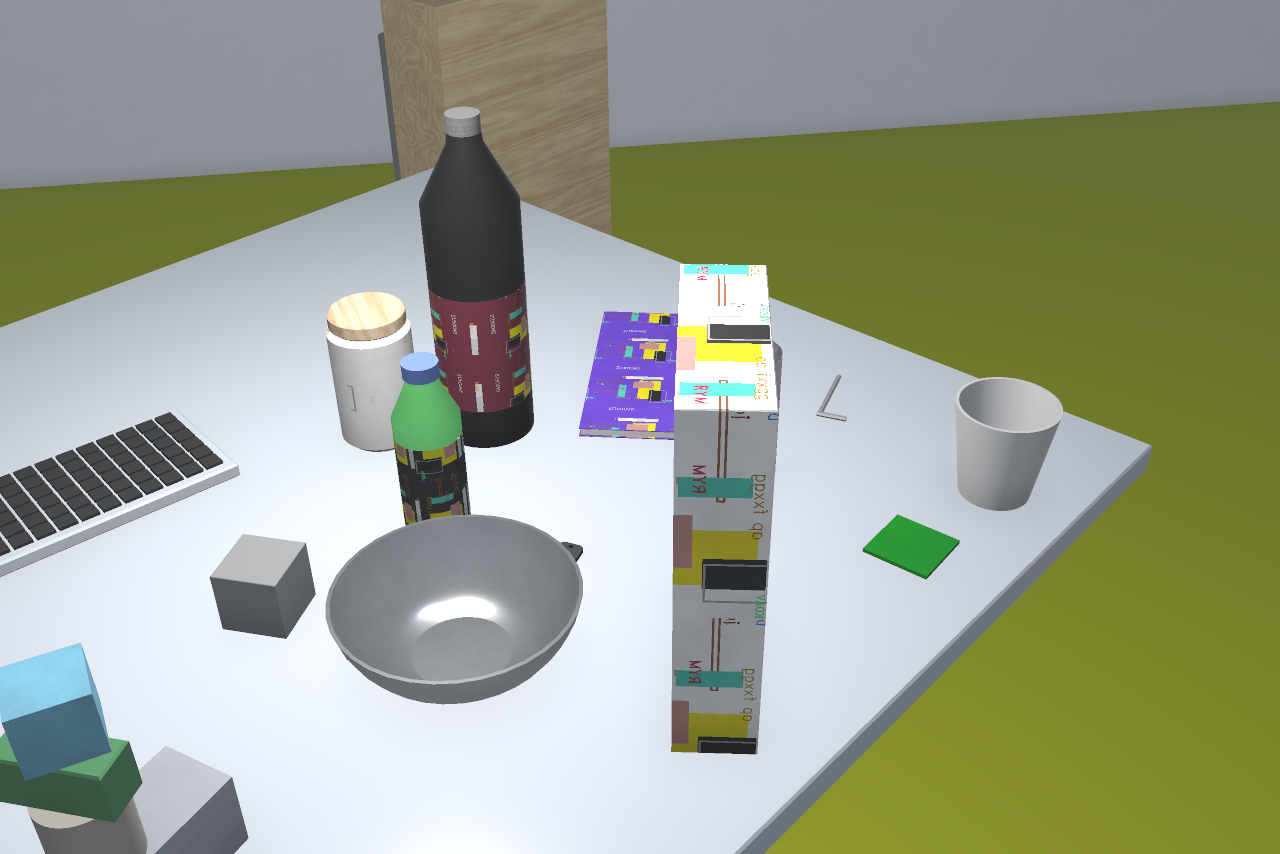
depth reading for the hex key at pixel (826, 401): 126 cm.
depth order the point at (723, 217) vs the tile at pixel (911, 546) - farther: The point at (723, 217).
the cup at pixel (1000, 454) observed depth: 107 cm.
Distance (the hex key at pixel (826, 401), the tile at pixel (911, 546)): 23 cm.
